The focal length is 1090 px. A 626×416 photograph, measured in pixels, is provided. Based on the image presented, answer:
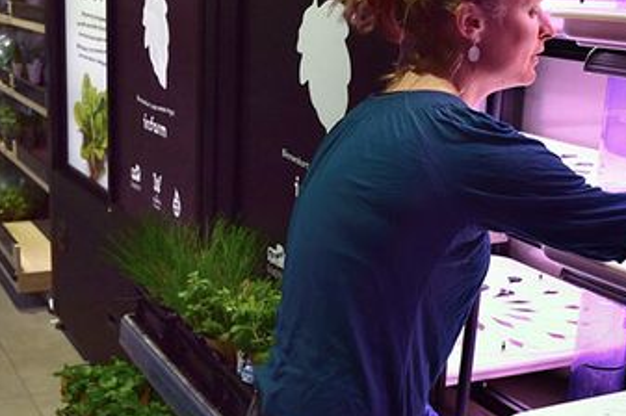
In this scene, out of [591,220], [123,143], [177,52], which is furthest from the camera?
[123,143]

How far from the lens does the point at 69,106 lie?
17.1 ft

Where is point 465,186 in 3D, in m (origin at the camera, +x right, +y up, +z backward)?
(0.21, 0.03, -1.52)

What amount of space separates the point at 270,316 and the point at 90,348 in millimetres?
2781

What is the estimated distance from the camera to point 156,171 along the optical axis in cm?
400

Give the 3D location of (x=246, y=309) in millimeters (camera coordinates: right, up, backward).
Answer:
(-153, -232, -2481)

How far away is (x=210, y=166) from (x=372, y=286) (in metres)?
1.87

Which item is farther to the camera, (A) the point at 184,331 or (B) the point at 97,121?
(B) the point at 97,121

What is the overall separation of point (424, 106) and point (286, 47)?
1415 millimetres

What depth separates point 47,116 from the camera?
5.44m

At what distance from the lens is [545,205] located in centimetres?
147

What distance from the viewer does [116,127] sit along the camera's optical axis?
4.47 metres

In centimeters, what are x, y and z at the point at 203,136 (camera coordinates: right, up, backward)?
(-35, 22, -345)

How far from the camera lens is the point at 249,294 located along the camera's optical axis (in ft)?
8.72

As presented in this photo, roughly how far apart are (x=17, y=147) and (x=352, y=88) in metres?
4.51

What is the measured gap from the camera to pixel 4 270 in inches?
252

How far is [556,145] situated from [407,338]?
131 centimetres

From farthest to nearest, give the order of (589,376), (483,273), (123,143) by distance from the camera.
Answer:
(123,143) > (589,376) > (483,273)

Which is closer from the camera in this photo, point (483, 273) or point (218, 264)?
point (483, 273)

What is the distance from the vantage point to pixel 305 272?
171cm

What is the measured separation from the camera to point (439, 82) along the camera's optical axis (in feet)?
5.52

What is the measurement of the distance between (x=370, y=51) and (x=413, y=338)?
3.41 feet
